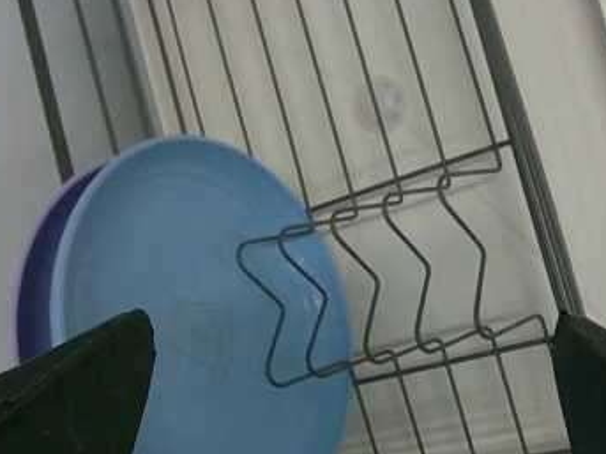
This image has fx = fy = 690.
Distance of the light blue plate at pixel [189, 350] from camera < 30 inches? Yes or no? Yes.
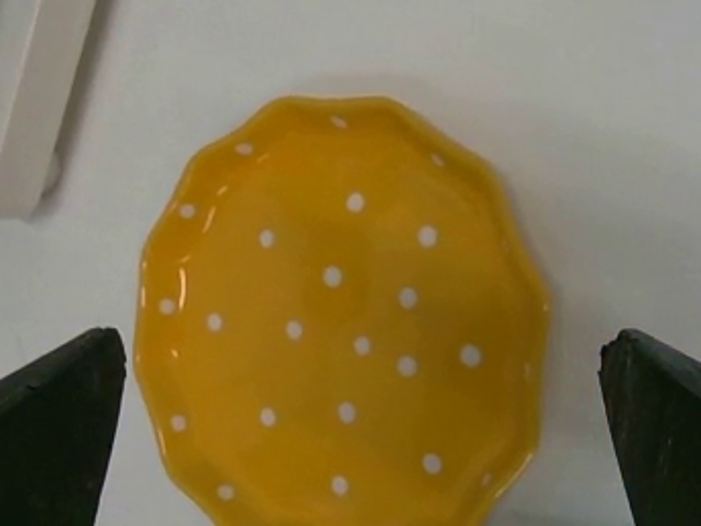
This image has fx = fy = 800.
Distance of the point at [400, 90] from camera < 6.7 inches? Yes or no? No.
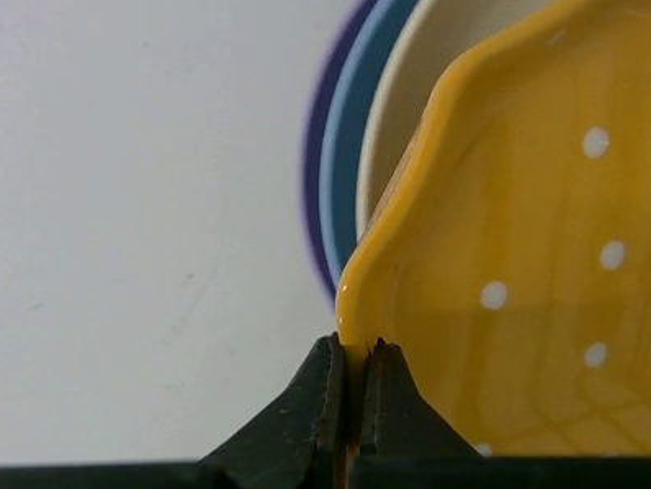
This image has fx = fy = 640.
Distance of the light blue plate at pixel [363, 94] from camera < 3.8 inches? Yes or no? No.
